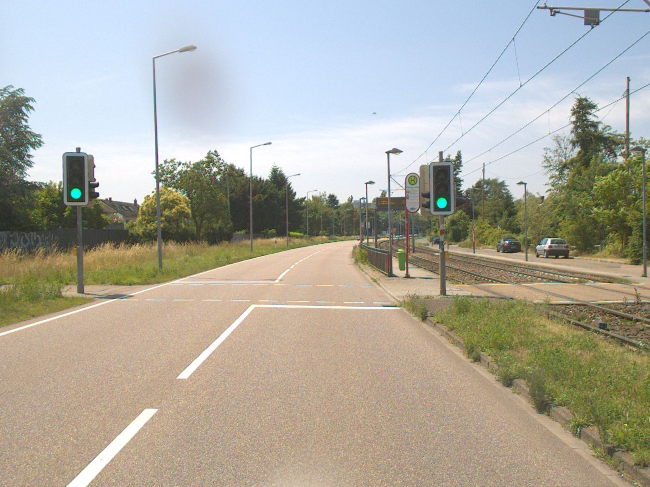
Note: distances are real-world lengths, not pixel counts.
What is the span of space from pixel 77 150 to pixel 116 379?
13031mm

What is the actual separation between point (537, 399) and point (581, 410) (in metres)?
0.86

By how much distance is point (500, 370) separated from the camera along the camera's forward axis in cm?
797

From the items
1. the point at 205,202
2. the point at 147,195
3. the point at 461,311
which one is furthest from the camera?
the point at 205,202

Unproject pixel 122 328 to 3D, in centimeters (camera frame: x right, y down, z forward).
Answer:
(-339, 136, 1224)

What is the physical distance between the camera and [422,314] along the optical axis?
14.1 m

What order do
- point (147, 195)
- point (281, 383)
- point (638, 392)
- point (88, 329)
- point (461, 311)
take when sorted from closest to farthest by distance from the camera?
1. point (638, 392)
2. point (281, 383)
3. point (88, 329)
4. point (461, 311)
5. point (147, 195)

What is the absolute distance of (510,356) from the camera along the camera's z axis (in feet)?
27.9

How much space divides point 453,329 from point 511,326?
1577mm

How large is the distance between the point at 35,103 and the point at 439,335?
38.8m

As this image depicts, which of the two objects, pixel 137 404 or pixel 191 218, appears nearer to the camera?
pixel 137 404

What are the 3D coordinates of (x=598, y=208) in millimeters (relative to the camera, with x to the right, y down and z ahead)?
(18271, -2251, 48665)

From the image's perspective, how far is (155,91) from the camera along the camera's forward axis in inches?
1134

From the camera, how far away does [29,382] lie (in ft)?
24.9

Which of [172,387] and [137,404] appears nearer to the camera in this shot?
[137,404]

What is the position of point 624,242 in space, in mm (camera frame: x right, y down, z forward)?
(19902, -99, 48381)

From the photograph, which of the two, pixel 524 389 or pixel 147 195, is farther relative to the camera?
pixel 147 195

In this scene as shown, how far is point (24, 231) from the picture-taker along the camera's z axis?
145ft

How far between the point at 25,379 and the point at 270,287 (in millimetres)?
14248

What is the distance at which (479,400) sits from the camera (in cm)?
686

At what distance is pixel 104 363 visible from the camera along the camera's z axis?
8.73m

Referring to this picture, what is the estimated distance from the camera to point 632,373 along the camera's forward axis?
22.0 feet

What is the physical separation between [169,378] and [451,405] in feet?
10.1
